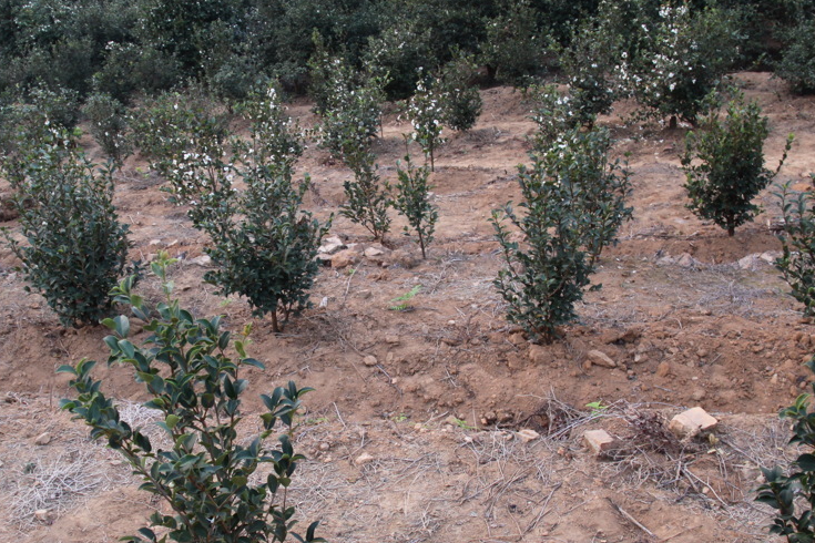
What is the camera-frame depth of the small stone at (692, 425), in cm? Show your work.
Edges: (671, 432), (708, 412)
Actual span across the line of sight ≈ 20.6 cm
Apparent span = sqrt((708 - 671)^2 + (432 - 412)^2) = 42 px
Focal length ≈ 790 px
Distance from the camera = focal length * actual span / apparent span = 790 * 20.6 / 42 = 387.5 cm
